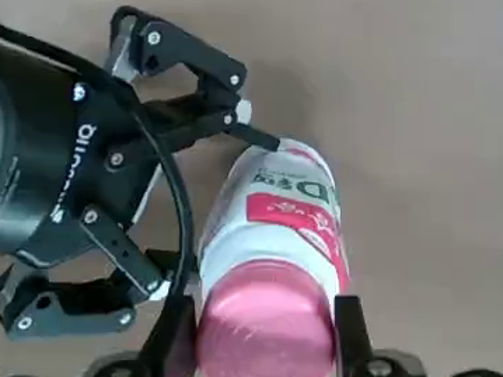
What movement along the gripper's own three axes takes its tips to the pink cap at pixel (x=264, y=335)? Answer in a sentence.
The move that takes the tool tip to the pink cap at pixel (x=264, y=335), in its own frame, is 0.1 centimeters left, 0.2 centimeters down and 0.6 centimeters back.

